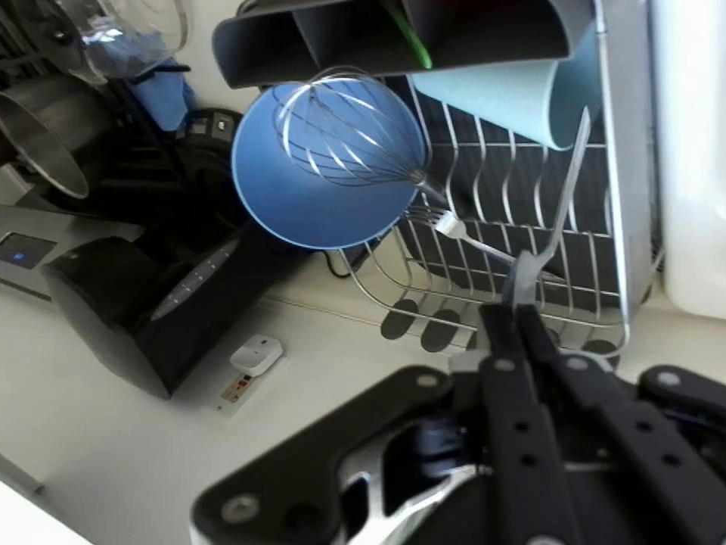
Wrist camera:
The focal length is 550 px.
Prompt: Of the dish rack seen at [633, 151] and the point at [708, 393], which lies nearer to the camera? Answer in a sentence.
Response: The point at [708, 393] is nearer.

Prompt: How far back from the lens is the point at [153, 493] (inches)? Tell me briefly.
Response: Looks like 27.4 in.

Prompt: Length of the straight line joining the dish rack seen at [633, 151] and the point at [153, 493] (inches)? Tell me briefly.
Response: Roughly 25.6 in.

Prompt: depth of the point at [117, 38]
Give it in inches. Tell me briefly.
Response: Somewhere near 26.1 in.

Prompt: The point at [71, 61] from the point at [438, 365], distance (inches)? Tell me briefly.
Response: Straight line: 21.2 in.

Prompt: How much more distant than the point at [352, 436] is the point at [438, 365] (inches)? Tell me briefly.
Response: Just about 22.2 in.

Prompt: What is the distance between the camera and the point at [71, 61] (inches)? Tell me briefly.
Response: Roughly 25.4 in.

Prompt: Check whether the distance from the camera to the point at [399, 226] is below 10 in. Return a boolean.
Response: false

